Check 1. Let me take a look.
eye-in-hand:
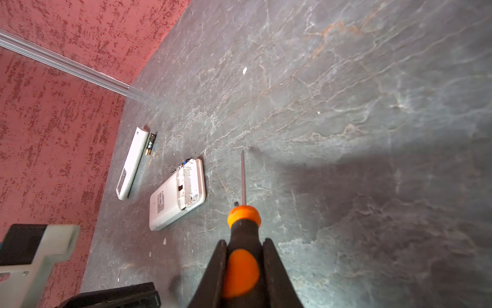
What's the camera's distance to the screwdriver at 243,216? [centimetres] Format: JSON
{"estimate_cm": 9.2}
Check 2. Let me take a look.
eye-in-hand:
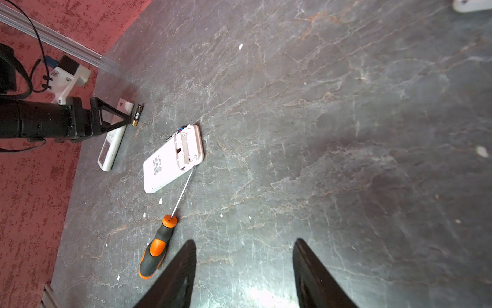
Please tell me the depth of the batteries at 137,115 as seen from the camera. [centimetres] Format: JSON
{"estimate_cm": 36.8}
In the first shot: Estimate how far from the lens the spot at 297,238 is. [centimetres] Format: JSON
{"estimate_cm": 13.1}
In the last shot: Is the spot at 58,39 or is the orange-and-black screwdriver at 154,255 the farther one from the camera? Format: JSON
{"estimate": "spot at 58,39"}
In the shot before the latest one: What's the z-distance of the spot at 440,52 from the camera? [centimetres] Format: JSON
{"estimate_cm": 9.8}
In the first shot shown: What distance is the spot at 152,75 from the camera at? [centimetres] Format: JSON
{"estimate_cm": 50.1}
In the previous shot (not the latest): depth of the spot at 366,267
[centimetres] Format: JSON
{"estimate_cm": 10.2}
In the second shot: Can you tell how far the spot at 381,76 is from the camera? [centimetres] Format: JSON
{"estimate_cm": 14.1}
